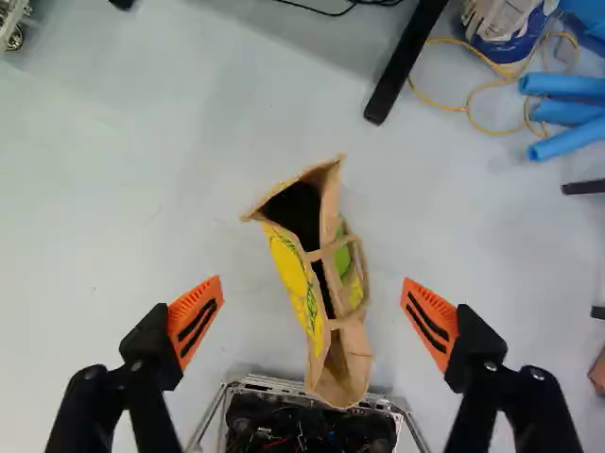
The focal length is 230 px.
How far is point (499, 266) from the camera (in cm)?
69.9
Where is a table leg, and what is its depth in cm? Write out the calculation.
Location: (406, 60)
Edge pixels: (392, 52), (414, 64)
Size in the image = sqrt((414 - 392)**2 + (64 - 52)**2) = 25 px
Physical size ~ 6.7 cm
Distance = focal length * physical size / size in the image = 230 * 6.7 / 25 = 61.6 cm
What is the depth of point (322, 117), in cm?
66.2
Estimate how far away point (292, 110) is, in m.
0.660
